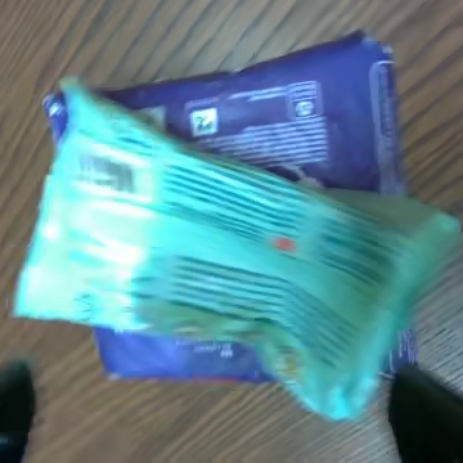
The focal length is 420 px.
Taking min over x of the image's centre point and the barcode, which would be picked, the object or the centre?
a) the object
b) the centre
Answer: a
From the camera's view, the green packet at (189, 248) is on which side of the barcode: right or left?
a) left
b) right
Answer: b
